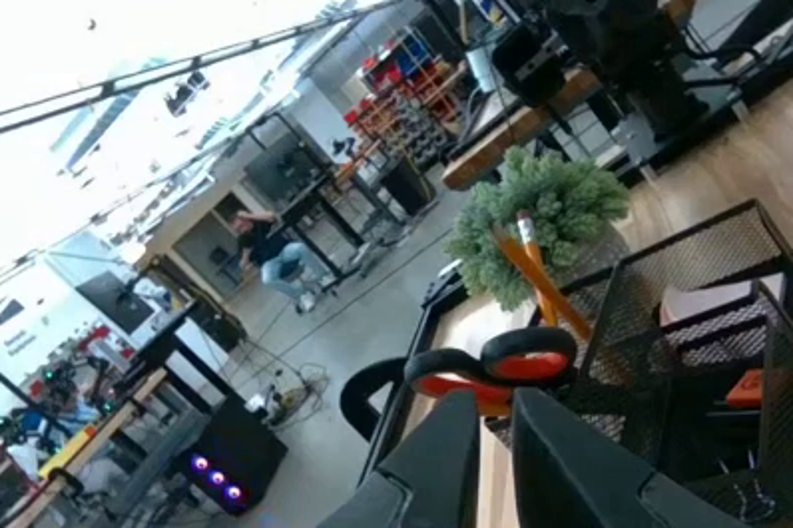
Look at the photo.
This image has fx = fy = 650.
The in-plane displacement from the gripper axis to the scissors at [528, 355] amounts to 22 millimeters right and 49 millimeters down.
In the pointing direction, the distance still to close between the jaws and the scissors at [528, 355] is 138 millimeters.
